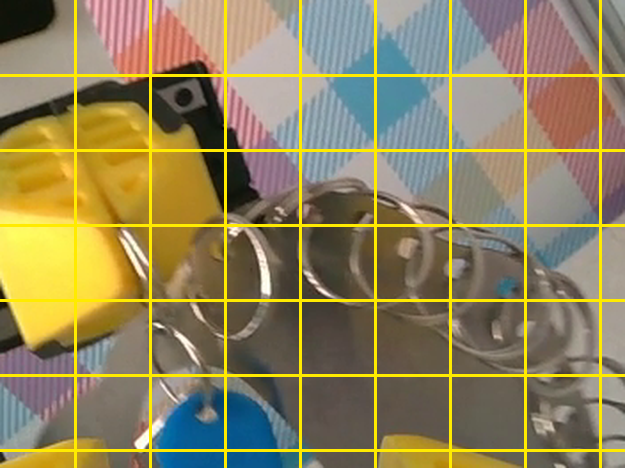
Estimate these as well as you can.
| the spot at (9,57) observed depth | 19 cm |
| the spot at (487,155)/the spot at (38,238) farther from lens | the spot at (487,155) |
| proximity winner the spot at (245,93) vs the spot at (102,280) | the spot at (102,280) |
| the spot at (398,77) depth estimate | 81 cm |
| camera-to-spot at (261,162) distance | 80 cm |
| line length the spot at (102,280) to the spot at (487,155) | 79 cm |
